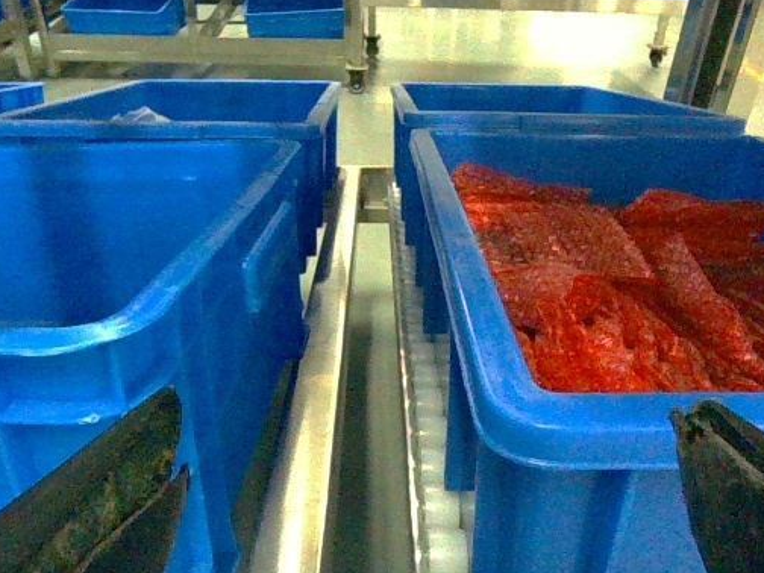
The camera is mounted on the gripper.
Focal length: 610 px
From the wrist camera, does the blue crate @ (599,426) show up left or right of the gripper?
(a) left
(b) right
b

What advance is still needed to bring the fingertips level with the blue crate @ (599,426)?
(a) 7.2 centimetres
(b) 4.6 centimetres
b

